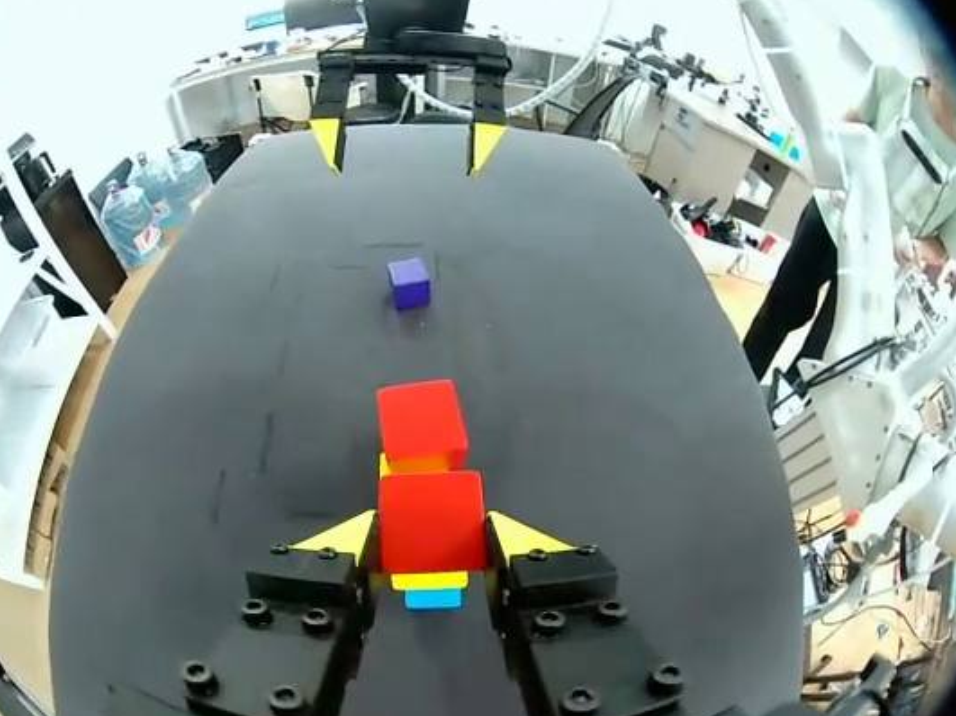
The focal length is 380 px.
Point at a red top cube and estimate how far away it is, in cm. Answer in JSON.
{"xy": [420, 414], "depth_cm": 14.1}
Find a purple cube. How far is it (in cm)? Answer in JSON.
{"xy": [407, 274], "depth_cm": 30.9}
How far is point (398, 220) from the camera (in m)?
0.401
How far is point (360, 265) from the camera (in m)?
0.359
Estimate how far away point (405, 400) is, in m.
0.145
